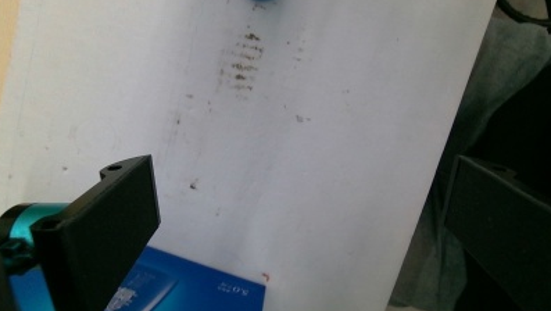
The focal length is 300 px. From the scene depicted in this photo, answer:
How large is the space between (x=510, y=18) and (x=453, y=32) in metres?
0.674

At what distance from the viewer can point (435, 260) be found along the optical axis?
1.344ft

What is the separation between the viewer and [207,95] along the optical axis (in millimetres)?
336

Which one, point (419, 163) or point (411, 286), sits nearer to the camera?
point (419, 163)

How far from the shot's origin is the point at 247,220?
344mm

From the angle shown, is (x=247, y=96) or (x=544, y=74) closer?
(x=247, y=96)

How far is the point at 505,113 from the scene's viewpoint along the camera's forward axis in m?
0.387

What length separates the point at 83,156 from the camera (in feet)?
1.138

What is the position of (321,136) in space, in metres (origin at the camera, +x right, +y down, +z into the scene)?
(0.051, -0.021, 0.335)

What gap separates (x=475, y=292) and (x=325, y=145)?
0.292 meters

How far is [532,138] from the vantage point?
0.348 m

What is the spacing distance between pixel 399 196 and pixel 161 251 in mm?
279

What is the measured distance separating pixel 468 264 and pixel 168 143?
0.415 metres

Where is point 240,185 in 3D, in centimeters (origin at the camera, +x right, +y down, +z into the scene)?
(-4.0, 3.4, 34.2)

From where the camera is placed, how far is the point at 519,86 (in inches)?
15.33

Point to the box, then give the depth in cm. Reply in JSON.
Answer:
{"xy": [189, 300], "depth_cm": 27.8}

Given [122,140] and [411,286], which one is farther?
[411,286]

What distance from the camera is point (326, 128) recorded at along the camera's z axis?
334mm
